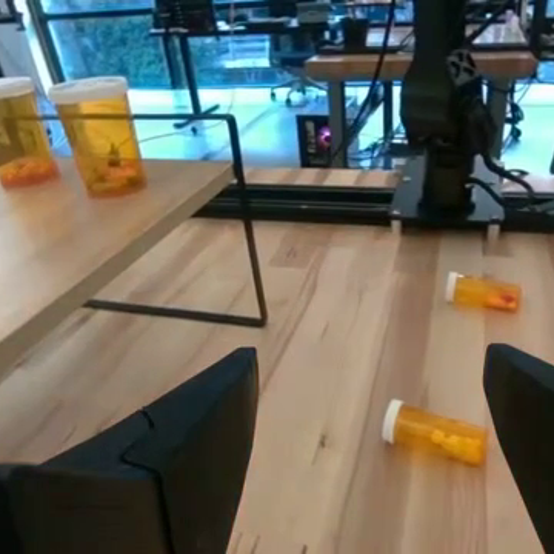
Decreasing the gripper's distance from the white cap at 99,86 requires a lateral move to the left.
Gripper direction (vertical, image) to get away from the white cap at 99,86: down.
